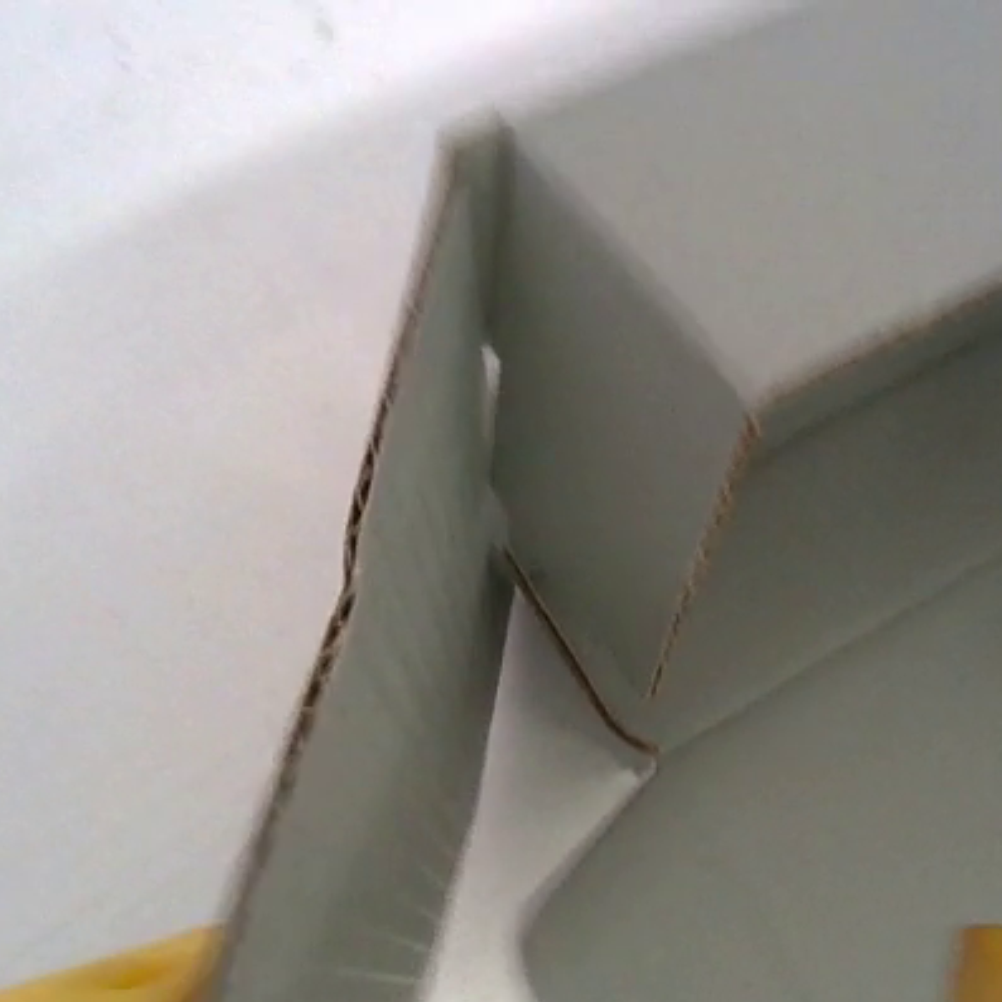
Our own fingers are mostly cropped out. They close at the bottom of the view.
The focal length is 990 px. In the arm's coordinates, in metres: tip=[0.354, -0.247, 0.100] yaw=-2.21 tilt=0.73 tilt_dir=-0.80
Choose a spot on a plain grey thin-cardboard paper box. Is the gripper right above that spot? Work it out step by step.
Plain grey thin-cardboard paper box: pixel (844, 468)
Spot straight below the gripper: (562, 928)
Gap right in the picture ~ 0.054 m
Gap up in the picture ~ 0.084 m
Picture right, in the arm's axes = (cos(yaw), sin(yaw)) = (cos(-2.21), sin(-2.21)) = (-0.597, -0.803)
Picture up, in the arm's axes = (-sin(yaw), cos(yaw)) = (0.803, -0.597)
Move = gap right * picture right + gap up * picture up = 0.054 * (-0.597, -0.803) + 0.084 * (0.803, -0.597) = (0.035, -0.094) m
Goal = tip + move = (0.354, -0.247) + (0.035, -0.094) = (0.389, -0.341) m
Distance to move = sqrt(0.035**2 + (-0.094)**2) = 0.100 m
Lined up (within 0.02 m)? 0.100 >= 0.02, so no
